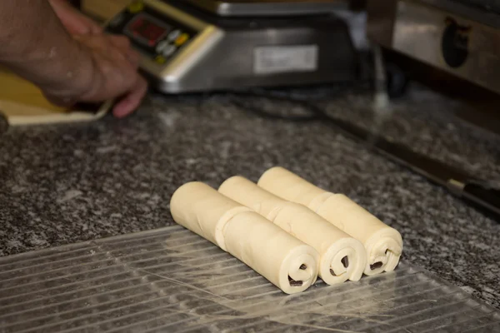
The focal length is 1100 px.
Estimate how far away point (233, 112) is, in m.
1.31
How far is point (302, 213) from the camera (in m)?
0.97
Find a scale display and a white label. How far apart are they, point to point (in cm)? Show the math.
Scale display: pixel (147, 29), depth ≈ 135.5 cm
White label: pixel (285, 59), depth ≈ 133.6 cm
Difference in the image plane ≈ 17.3 cm
Depth difference = 135.5 − 133.6 = 1.9 cm
Distance = √(difference in the image plane² + depth difference²) = √(17.3² + 1.9²) = 17.4 cm
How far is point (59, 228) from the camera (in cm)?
101.5
